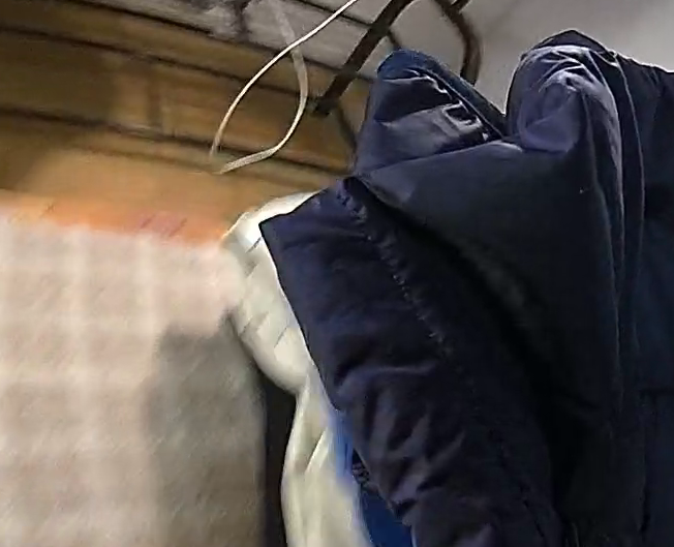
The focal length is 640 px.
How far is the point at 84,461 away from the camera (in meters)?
0.324

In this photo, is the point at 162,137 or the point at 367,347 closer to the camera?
the point at 367,347

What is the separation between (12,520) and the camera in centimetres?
28.5

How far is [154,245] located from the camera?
0.427 metres

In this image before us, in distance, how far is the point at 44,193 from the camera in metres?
0.860

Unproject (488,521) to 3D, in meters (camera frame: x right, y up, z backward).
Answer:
(0.020, -0.034, -0.081)

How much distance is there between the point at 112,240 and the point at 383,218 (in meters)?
0.341

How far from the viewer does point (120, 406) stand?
0.355m

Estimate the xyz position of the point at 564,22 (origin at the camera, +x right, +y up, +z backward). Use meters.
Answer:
(0.462, 0.568, -1.260)

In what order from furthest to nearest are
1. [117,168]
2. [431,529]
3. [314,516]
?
[117,168]
[314,516]
[431,529]

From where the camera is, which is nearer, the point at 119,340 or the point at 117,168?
the point at 119,340

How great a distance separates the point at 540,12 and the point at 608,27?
0.201 meters

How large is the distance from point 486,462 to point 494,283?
3.0 centimetres

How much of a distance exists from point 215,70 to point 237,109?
0.115m

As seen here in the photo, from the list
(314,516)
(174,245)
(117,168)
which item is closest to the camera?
(314,516)

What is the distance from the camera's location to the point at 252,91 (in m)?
1.255

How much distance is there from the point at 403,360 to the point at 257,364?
334 mm

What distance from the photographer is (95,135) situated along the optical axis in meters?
0.977

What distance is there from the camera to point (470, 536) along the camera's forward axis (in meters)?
0.080

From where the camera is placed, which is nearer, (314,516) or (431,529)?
(431,529)

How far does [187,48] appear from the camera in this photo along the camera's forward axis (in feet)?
3.884

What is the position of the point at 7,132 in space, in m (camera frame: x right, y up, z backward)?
(-0.521, 0.230, -0.880)
